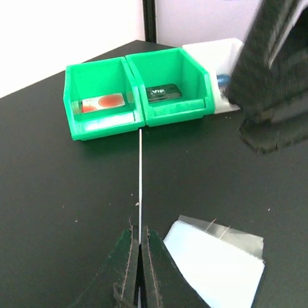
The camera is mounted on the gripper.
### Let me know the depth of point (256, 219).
About 30cm.

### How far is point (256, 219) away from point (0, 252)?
About 30cm.

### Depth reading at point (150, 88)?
About 55cm.

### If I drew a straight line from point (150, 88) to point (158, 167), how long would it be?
About 24cm.

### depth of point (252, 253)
About 25cm.

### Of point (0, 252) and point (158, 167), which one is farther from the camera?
Point (158, 167).

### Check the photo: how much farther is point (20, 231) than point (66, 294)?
About 6cm.

